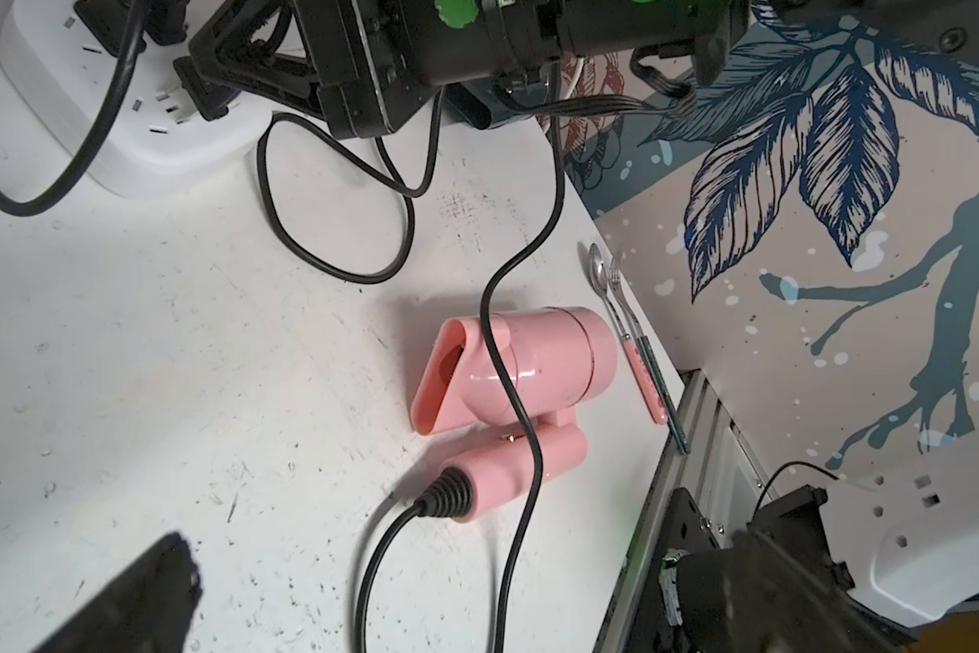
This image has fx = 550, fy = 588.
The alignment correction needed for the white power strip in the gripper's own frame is 132 mm to the left and 15 mm up.
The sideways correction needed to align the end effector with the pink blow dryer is 62 mm to the right.
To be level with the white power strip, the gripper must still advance 178 mm.
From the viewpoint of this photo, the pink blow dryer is 347 mm away.
